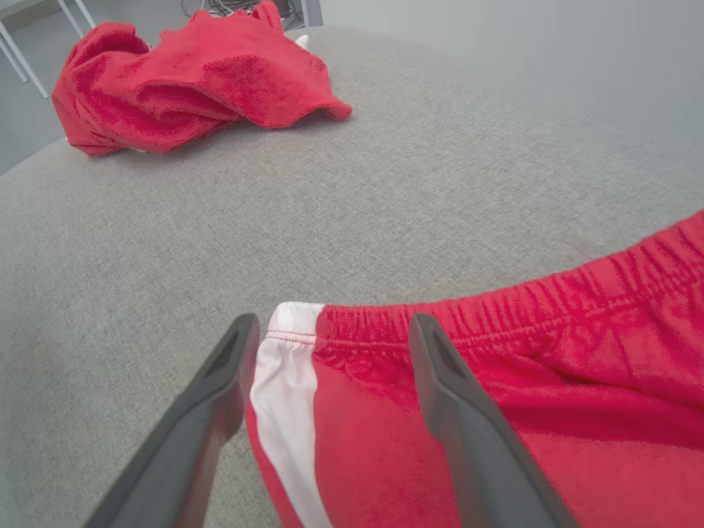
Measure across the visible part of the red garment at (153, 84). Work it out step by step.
Physical size ~ 20.1 cm
Opposite edges: (53, 99), (322, 61)
Apparent size = sqrt((322 - 53)**2 + (99 - 61)**2) = 272 px
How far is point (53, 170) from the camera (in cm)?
31.5
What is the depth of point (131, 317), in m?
0.201
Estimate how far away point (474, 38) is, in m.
0.622
